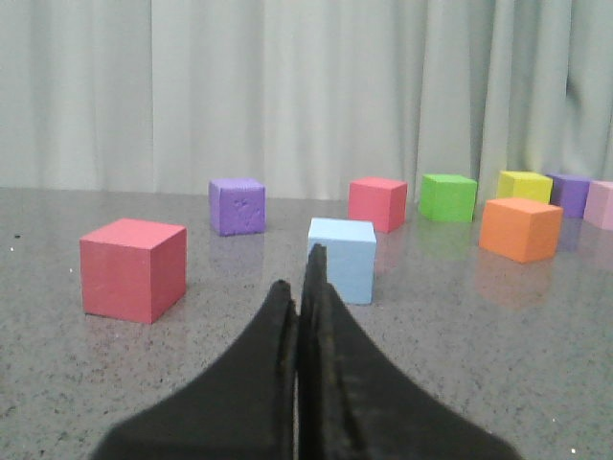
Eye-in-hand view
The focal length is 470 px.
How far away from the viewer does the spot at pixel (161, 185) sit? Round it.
79 cm
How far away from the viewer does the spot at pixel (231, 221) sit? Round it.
58 cm
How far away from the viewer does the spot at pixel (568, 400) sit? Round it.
30 cm
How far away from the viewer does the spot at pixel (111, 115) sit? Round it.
76 cm
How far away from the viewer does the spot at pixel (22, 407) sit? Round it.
27 cm
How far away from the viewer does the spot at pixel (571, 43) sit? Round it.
77 cm
